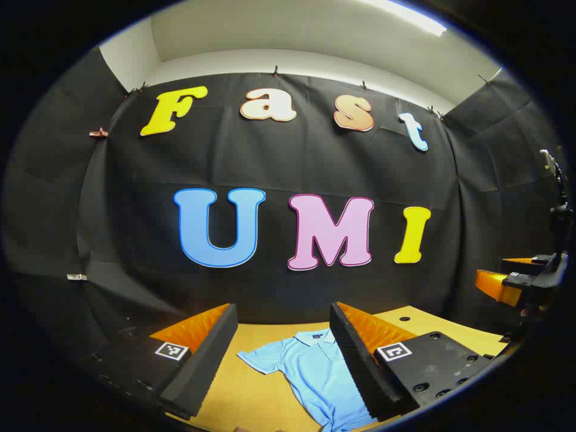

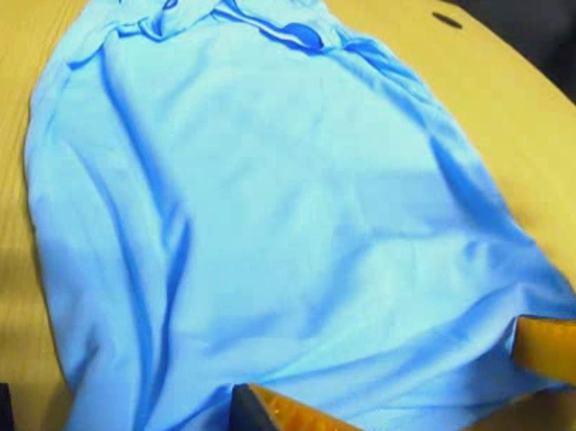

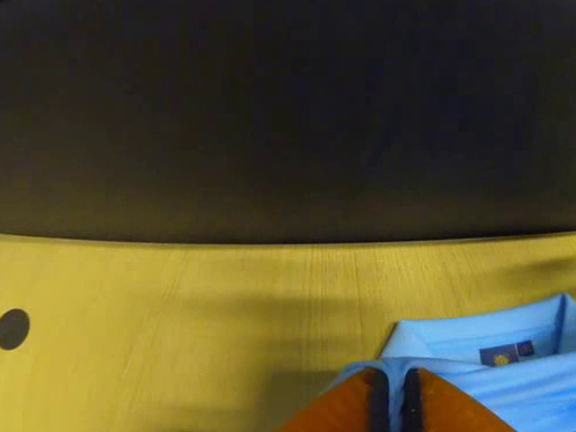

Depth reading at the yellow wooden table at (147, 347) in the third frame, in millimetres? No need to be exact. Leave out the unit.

266

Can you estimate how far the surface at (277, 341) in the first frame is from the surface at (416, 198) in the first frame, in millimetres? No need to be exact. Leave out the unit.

892

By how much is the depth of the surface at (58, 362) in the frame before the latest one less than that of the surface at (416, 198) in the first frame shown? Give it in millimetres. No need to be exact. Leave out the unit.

596

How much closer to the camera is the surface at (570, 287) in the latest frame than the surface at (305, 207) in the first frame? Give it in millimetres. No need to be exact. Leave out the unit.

432

